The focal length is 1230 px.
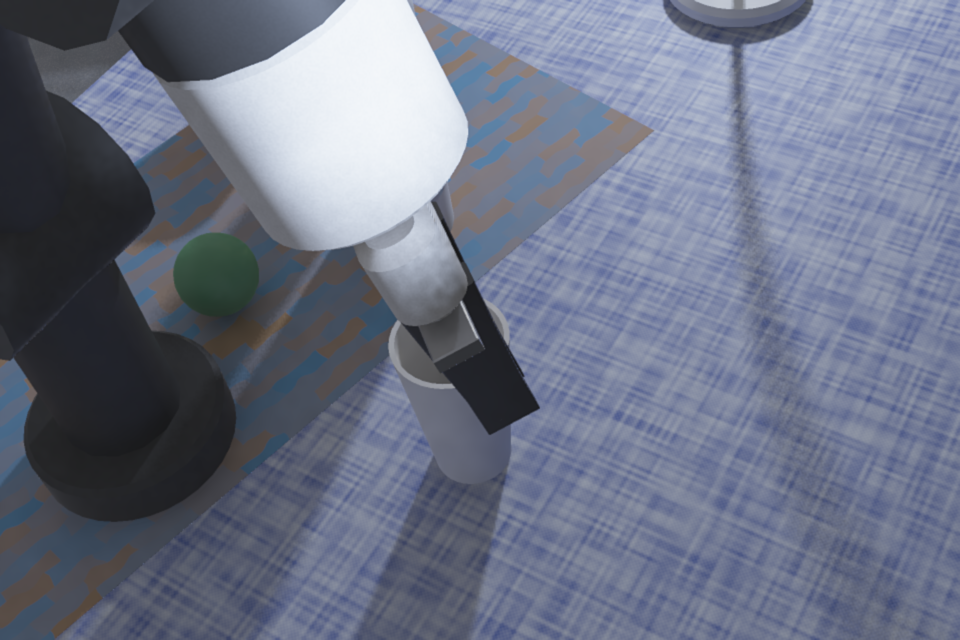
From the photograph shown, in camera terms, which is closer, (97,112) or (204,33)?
(204,33)

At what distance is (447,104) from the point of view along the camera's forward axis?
1.192 feet

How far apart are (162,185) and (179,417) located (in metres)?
0.253

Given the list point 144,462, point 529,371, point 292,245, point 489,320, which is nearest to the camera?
point 292,245

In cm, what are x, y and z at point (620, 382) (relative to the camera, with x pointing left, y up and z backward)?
(-8.8, -3.9, -77.0)

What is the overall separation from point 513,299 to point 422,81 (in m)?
0.478

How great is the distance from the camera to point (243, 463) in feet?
2.508

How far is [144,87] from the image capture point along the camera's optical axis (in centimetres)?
101.4

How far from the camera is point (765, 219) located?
0.842 metres

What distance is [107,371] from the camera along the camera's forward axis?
0.684 meters

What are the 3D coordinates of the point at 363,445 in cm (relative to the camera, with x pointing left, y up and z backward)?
(7.2, -7.8, -76.3)

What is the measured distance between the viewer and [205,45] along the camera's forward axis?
0.312 m

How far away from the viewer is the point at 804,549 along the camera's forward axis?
0.684 meters

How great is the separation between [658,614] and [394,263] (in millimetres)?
378

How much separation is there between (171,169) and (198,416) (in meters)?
0.272

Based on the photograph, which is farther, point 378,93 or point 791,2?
point 791,2

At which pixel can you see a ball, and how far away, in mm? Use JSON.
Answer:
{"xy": [216, 274], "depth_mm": 802}

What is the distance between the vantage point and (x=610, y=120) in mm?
922
